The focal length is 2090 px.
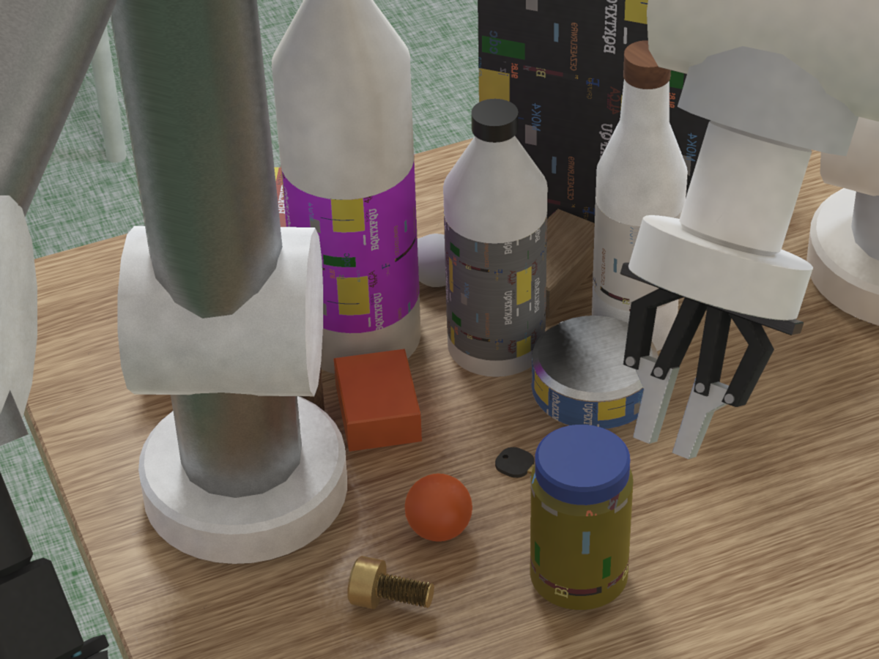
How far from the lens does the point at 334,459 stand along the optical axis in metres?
1.333

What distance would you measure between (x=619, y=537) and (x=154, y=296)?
1.015ft

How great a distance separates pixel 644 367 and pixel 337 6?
0.391m

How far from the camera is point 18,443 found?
8.259 ft

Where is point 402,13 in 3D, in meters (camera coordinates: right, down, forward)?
(-0.057, -0.486, 3.204)

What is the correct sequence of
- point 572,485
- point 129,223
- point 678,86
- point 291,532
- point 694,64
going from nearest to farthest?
point 694,64, point 572,485, point 291,532, point 678,86, point 129,223

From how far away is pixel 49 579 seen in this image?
0.887m

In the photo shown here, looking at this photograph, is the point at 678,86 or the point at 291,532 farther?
the point at 678,86

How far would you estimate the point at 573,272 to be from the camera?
4.885 feet

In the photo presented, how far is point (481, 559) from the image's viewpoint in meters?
1.313

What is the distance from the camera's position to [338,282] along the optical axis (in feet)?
4.549

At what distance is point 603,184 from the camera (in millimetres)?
1372

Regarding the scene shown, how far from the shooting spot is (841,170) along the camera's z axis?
4.660ft

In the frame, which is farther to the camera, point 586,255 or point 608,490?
point 586,255

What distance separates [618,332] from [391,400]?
16.4 centimetres

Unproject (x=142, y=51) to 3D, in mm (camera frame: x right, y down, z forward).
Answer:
(-154, -144, 1082)

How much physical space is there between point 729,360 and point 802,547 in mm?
177
